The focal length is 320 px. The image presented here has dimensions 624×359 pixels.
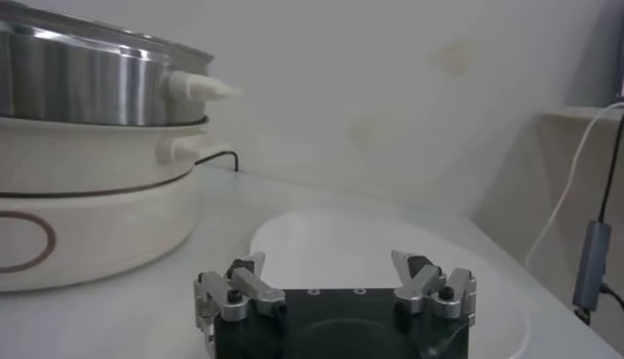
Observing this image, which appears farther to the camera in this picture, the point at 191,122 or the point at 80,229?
the point at 191,122

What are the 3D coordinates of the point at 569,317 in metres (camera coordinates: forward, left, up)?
(0.392, -0.311, -0.164)

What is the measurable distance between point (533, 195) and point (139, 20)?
937 mm

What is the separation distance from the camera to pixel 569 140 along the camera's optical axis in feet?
2.213

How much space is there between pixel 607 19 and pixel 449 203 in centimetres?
45.8

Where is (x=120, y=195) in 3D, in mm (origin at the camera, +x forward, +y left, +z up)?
(287, 174, -11)

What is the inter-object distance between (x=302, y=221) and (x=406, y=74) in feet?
1.296

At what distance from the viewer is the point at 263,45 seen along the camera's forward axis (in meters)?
0.676

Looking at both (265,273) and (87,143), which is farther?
(265,273)

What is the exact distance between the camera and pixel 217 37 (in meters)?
0.680

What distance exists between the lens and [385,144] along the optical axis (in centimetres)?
70.4

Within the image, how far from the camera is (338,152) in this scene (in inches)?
28.06

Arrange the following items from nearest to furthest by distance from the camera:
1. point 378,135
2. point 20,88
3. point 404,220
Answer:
point 20,88 → point 404,220 → point 378,135

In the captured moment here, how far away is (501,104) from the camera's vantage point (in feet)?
2.201

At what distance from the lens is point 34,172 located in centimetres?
24.4

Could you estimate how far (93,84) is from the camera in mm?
248

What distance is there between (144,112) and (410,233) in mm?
400

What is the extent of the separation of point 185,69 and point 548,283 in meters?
0.864

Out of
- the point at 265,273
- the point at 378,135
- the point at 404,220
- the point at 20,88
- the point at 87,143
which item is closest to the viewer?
the point at 20,88

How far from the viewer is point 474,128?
2.251 feet

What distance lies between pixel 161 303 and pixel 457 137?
63.4 cm

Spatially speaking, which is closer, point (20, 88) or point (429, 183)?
point (20, 88)

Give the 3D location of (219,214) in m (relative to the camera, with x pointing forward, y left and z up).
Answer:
(0.501, 0.149, -0.048)
